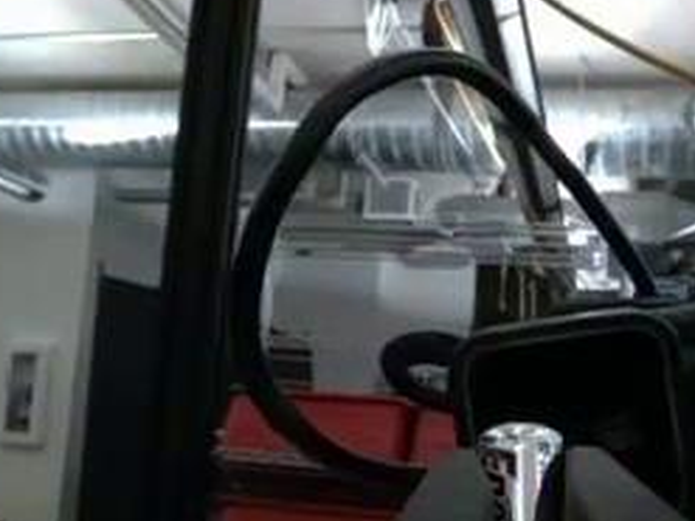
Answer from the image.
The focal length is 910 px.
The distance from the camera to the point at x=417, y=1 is 3.76 meters.
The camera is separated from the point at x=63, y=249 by 5.48 meters.
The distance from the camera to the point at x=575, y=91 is 4.26 meters.
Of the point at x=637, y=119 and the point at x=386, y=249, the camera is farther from the point at x=386, y=249.
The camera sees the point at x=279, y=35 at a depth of 4.19 meters.
